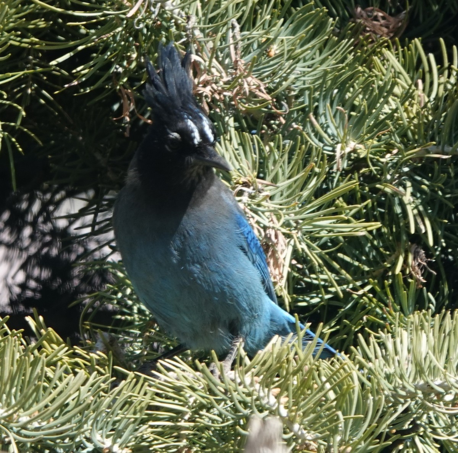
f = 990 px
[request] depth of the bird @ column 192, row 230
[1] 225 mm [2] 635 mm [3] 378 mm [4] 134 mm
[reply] [2]
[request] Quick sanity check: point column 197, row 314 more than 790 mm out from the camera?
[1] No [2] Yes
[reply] [1]
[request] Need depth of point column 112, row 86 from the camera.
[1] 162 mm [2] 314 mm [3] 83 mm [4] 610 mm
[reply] [4]
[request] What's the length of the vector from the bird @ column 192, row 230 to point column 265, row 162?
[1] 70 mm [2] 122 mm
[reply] [1]
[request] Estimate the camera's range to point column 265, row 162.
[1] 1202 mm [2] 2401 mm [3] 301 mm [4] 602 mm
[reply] [4]
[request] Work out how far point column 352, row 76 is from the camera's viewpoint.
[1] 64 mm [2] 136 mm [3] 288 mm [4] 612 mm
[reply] [4]
